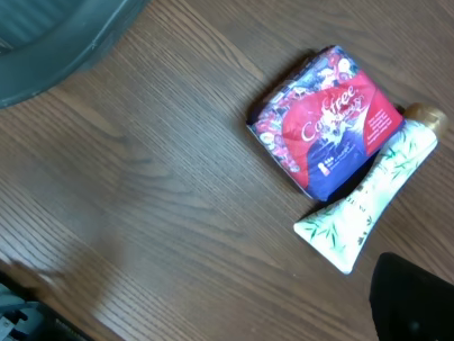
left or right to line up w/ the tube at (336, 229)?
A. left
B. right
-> B
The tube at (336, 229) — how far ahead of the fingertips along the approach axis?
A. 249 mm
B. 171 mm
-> A
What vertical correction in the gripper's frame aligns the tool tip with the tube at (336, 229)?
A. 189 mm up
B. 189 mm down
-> B
